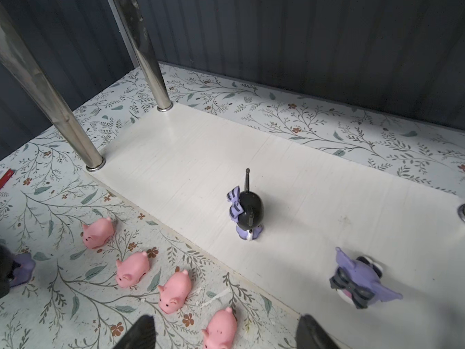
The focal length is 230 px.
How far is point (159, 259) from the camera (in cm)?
32.7
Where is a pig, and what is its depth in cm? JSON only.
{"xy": [219, 333], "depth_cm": 24.3}
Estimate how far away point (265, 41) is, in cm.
51.9
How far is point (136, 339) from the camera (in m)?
0.08
